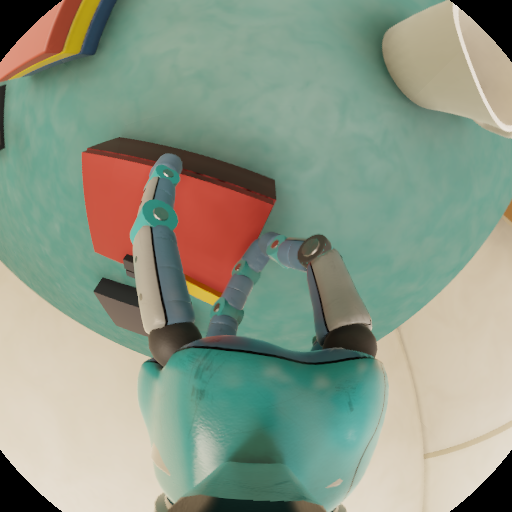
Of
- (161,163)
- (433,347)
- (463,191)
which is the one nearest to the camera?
(161,163)

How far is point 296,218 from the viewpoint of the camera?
18.2 cm

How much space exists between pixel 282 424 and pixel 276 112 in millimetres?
170

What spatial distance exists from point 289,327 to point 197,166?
0.287 meters

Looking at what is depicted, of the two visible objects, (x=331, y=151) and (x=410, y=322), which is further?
(x=410, y=322)

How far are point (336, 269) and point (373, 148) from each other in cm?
14.1

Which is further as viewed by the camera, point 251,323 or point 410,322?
point 410,322

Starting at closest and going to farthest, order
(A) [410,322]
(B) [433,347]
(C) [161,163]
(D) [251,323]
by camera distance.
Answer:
(C) [161,163]
(D) [251,323]
(B) [433,347]
(A) [410,322]

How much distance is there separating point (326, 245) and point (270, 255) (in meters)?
0.035

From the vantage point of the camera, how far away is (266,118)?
0.409ft

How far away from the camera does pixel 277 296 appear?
26.1 centimetres

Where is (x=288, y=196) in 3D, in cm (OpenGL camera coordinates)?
(2.9, 5.4, -16.8)

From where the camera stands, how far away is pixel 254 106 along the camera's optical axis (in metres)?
0.119

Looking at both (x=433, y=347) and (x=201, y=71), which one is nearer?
(x=201, y=71)

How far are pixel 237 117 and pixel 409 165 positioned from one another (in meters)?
0.164

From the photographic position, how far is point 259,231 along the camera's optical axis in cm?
13.2

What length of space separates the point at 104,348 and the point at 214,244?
897 millimetres

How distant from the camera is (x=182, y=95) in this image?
0.111m

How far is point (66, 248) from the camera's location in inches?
9.21

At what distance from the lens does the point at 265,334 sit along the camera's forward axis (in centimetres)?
33.7

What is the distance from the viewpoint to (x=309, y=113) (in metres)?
0.119

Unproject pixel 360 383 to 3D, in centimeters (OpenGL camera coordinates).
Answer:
(2.1, -2.6, -2.9)

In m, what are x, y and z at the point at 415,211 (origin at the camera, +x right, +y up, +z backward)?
(0.177, 0.049, -0.160)
